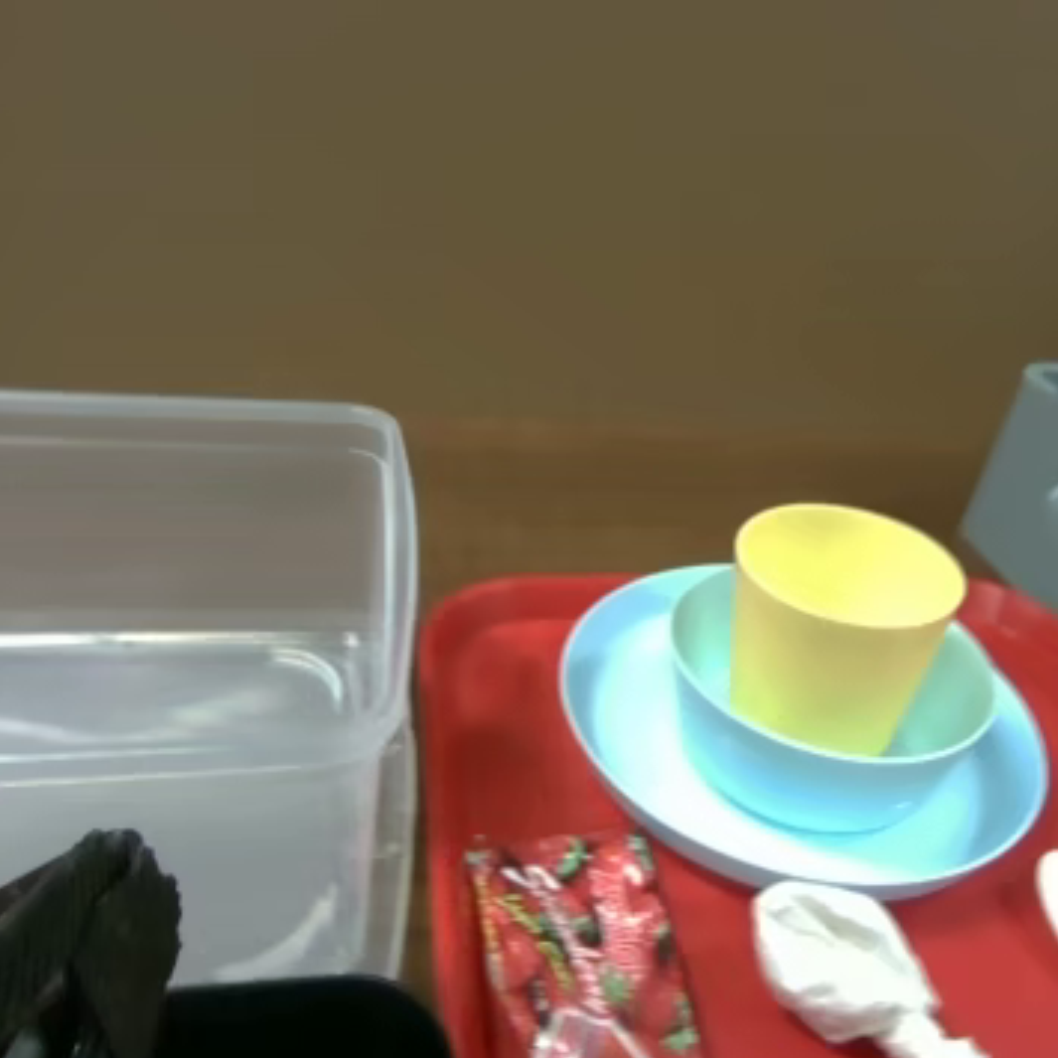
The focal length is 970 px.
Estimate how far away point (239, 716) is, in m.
0.35
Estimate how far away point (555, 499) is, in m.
0.54
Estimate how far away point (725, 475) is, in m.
0.60
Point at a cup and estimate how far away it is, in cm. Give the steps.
Location: (850, 582)
Edge pixels: (792, 739), (868, 512)
Span in pixels = sqrt((868 - 792)^2 + (739 - 512)^2) = 239 px
True span: about 8.6 cm
Distance = focal length * true span / span in pixels = 970 * 8.6 / 239 = 34.9 cm
